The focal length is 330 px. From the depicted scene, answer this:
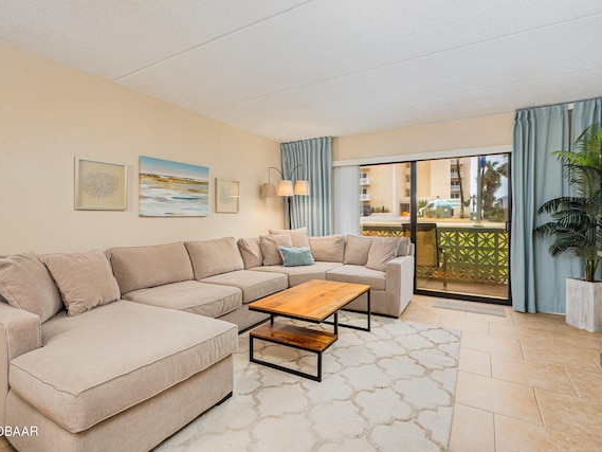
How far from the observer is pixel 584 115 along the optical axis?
11.6 feet

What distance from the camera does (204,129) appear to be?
13.1 ft

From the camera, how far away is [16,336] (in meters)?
1.49

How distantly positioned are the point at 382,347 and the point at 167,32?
113 inches

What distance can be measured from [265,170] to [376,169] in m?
1.71

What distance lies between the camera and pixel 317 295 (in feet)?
9.02

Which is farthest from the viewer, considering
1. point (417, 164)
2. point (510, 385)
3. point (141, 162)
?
point (417, 164)

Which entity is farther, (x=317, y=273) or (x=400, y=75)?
(x=317, y=273)

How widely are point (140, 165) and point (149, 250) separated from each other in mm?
876

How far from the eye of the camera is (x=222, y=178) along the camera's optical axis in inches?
167

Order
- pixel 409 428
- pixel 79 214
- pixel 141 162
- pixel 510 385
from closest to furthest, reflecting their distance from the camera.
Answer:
pixel 409 428 → pixel 510 385 → pixel 79 214 → pixel 141 162

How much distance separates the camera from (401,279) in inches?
139

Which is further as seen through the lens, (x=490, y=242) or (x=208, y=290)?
(x=490, y=242)

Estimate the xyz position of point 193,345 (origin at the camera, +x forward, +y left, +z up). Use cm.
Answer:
(166, 56, -61)

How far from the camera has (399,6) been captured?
1.95 metres

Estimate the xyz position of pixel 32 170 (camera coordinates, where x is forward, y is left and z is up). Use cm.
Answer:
(241, 204, 42)

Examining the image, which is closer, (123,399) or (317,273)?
(123,399)

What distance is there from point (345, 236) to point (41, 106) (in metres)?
3.59

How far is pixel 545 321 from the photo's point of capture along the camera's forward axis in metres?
3.53

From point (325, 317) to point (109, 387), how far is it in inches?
52.1

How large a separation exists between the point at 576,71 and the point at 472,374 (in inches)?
105

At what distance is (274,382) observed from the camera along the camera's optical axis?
218cm

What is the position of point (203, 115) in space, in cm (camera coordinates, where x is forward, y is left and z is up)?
(395, 119, 135)
